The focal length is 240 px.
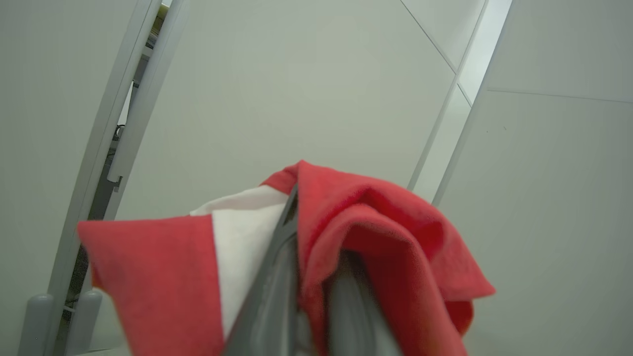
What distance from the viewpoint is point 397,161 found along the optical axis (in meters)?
1.042

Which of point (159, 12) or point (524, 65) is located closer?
point (159, 12)

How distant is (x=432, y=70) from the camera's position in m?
1.002

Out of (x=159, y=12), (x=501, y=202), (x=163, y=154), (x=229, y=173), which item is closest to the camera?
(x=159, y=12)

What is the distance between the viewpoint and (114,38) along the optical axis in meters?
0.396

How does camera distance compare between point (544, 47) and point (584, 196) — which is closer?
point (584, 196)

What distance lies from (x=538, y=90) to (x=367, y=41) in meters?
0.562

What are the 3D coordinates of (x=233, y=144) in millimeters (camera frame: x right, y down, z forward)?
(-201, -77, 591)

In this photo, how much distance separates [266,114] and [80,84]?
35.5cm

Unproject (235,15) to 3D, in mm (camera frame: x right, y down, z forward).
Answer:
(-167, -335, 495)

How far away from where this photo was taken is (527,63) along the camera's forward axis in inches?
30.15

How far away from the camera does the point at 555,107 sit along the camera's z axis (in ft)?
2.277

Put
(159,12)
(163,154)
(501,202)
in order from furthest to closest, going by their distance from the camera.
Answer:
(501,202) > (163,154) > (159,12)

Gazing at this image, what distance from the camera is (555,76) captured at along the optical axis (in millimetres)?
708

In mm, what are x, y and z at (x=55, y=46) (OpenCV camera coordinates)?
(-408, -203, 351)

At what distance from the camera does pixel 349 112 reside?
79.3cm

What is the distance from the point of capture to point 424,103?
1.024 meters

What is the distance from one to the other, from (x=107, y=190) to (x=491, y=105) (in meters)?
1.094

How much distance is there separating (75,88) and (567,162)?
1153mm

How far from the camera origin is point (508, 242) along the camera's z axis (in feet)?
2.298

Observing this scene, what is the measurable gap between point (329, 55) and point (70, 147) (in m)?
0.606

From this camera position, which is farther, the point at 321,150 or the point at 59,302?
the point at 321,150

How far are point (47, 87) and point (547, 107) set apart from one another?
1.194m
